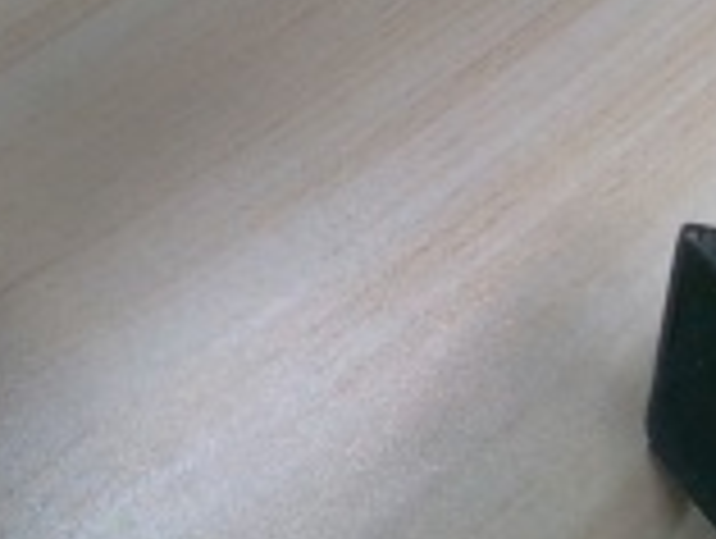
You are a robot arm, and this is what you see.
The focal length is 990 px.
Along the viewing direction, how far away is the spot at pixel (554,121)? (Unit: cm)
approximately 12.7 centimeters
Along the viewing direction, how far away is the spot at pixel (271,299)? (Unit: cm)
approximately 11.1 centimeters
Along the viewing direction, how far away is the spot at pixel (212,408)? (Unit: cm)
approximately 10.4 centimeters
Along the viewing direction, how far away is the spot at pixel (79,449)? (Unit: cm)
approximately 10.0 centimeters
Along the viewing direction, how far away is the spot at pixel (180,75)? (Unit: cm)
approximately 12.1 centimeters
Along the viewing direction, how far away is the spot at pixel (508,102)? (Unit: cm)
approximately 12.7 centimeters
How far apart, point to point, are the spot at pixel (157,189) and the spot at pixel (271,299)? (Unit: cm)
approximately 1.9 centimeters
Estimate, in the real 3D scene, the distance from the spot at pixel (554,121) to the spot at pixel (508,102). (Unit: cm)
approximately 0.6 centimeters
